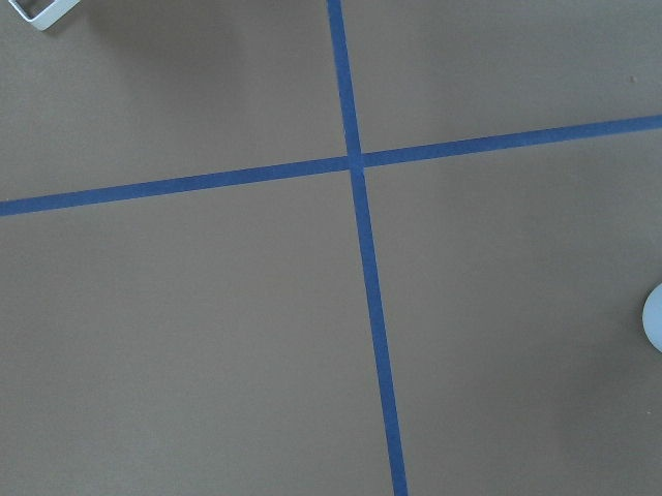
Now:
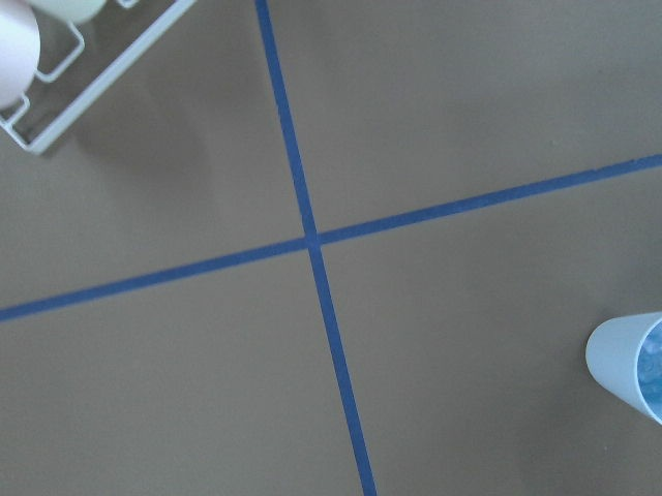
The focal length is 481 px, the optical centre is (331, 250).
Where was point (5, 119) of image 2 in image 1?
out of view
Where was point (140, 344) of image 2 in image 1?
[149, 261]
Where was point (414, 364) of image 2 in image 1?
[455, 308]
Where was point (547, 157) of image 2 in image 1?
[625, 93]
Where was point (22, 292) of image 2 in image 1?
[15, 190]
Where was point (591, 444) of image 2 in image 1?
[634, 409]
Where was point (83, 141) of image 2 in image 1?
[96, 20]
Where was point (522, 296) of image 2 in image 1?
[581, 244]
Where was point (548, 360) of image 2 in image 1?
[601, 316]
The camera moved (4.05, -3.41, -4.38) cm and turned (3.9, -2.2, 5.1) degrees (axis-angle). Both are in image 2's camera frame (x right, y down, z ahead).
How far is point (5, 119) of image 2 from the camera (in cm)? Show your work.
Same point in image 1: out of view, so can't triangulate
Depth ≈ 39.2 cm
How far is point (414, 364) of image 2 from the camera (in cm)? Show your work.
Same point in image 1: (455, 308)
Lens distortion: small
With the camera's turn undone = (455, 308) rotated by (-3.9, 2.2, -5.1) degrees = (482, 330)
Parallax in x = 482 - 414 = 68 px
Pixels from centre = 482 - 331 = 151 px
Depth = (focal length * move right - pixels from centre * move ahead) / parallax = (481 * 4.05 - 151 * (-4.38)) / 68 = (1948.05 - (-661.38)) / 68 = 2609.43 / 68 = 38.4 cm
